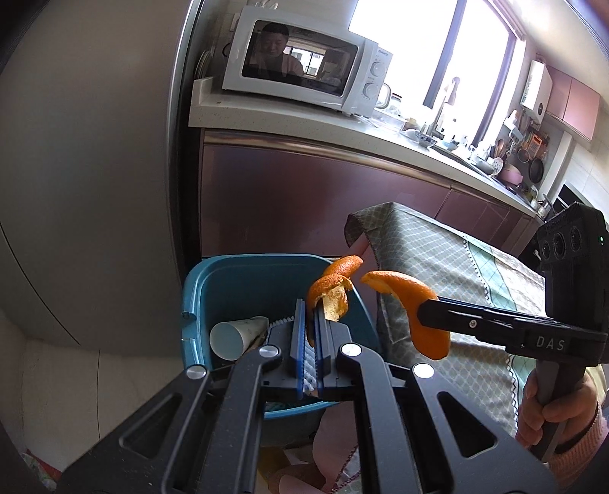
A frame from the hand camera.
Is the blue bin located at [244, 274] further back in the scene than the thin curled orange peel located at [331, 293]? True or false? true
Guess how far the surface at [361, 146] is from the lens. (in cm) around 47 centimeters
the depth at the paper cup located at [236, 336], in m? around 0.28 meters
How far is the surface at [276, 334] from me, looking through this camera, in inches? around 4 inches
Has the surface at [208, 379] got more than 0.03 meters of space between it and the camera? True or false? true
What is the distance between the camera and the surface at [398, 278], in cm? around 16 centimeters
